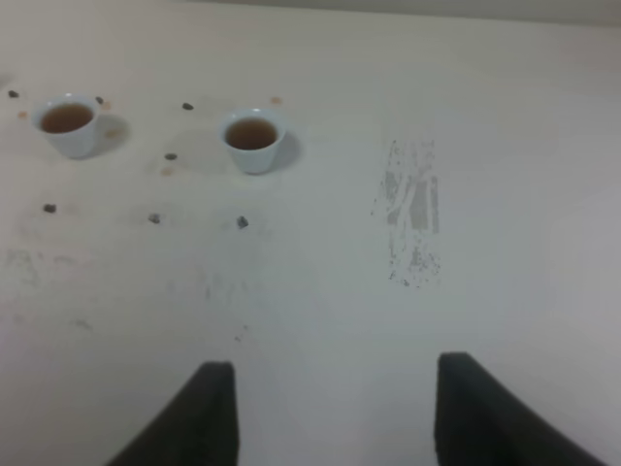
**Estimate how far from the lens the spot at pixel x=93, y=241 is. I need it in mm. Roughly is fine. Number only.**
465

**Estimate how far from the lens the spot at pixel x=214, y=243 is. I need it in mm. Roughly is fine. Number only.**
467

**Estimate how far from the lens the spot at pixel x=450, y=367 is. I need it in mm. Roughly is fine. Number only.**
108

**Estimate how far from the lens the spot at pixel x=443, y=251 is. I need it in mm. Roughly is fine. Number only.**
468

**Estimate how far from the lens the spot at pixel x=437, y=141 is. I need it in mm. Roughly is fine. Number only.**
555

